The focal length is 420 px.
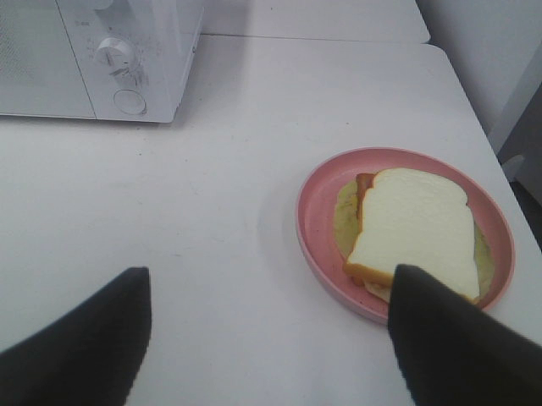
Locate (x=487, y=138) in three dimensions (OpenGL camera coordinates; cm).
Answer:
(30.1, 6.7, -59.3)

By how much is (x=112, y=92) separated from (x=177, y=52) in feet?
0.305

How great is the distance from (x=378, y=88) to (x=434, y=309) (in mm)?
559

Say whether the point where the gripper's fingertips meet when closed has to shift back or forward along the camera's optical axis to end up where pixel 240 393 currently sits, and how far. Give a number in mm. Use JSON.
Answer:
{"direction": "forward", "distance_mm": 212}

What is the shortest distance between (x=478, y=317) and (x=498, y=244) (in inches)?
14.35

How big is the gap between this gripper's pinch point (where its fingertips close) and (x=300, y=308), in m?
0.273

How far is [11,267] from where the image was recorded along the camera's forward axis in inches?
15.79

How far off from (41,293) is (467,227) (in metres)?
0.391

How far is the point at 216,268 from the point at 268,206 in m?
0.092

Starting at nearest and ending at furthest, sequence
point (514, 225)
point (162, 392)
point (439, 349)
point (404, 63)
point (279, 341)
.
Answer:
point (439, 349) < point (162, 392) < point (279, 341) < point (514, 225) < point (404, 63)

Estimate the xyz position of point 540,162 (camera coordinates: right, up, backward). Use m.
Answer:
(0.815, 0.072, -1.290)

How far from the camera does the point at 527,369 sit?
70mm

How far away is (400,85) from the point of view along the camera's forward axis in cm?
62.0

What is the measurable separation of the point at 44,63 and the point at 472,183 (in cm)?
47.6

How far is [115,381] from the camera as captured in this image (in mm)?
95

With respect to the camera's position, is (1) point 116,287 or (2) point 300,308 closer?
(1) point 116,287

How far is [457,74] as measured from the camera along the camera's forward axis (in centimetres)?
68.4

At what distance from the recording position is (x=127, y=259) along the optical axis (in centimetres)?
41.1

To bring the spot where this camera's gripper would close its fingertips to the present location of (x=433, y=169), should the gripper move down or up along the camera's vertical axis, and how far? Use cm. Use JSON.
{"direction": "up", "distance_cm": 5.0}

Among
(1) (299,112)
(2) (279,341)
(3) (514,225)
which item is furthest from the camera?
(1) (299,112)

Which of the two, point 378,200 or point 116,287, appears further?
point 378,200

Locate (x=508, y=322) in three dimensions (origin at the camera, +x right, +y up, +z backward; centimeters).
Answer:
(21.0, -12.0, -37.8)

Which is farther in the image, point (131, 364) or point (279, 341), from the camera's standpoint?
point (279, 341)

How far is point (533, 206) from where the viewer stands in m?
1.356

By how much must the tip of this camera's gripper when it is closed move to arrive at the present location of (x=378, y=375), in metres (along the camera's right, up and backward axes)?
(0.087, -0.122, -0.223)

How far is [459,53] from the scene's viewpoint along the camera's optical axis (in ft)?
2.234

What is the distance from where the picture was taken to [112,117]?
1.700 ft
